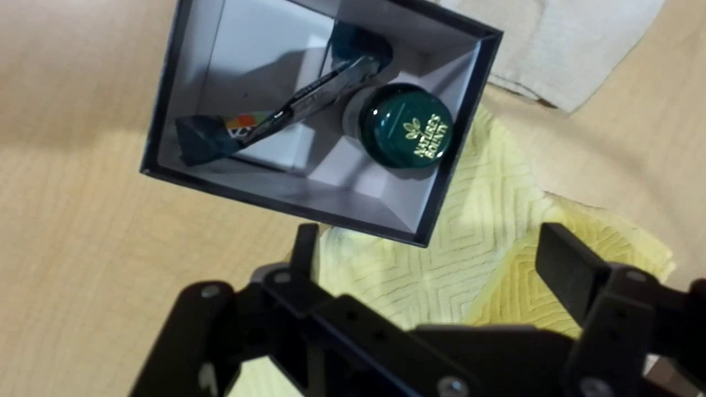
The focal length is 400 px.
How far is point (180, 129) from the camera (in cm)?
21.3
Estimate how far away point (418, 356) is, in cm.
7.7
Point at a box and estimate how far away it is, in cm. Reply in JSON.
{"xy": [249, 50], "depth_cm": 28.0}
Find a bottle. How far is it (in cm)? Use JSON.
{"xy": [398, 119], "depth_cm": 20.5}
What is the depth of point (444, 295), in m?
0.354
